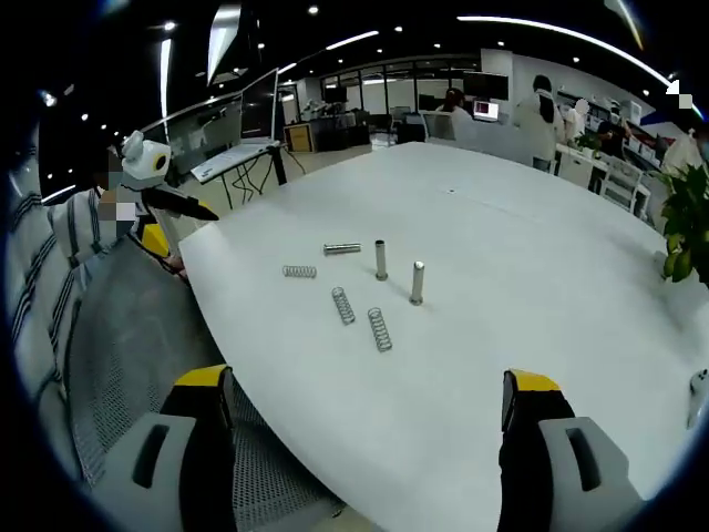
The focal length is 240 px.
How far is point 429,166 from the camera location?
2.388 feet

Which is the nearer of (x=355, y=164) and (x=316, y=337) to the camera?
(x=316, y=337)

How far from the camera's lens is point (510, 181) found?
620 mm

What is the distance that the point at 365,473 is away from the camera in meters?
0.144

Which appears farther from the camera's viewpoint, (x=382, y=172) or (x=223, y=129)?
(x=223, y=129)

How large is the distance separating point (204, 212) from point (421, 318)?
1.225 ft

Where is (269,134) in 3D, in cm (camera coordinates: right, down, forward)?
(-28.3, -41.0, 57.9)

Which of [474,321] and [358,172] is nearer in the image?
[474,321]

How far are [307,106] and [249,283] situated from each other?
5747 mm

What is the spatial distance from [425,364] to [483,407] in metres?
0.077

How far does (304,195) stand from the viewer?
1.987 ft

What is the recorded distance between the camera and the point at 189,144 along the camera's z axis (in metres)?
3.836

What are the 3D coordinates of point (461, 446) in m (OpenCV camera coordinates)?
(0.086, 0.154, 0.151)

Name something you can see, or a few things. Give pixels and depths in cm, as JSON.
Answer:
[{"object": "pins", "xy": [379, 258], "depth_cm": 30.1}]

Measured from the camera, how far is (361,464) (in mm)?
150

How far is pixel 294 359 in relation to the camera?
0.239 metres

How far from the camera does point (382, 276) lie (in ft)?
1.058

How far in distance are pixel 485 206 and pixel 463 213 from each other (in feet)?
0.257
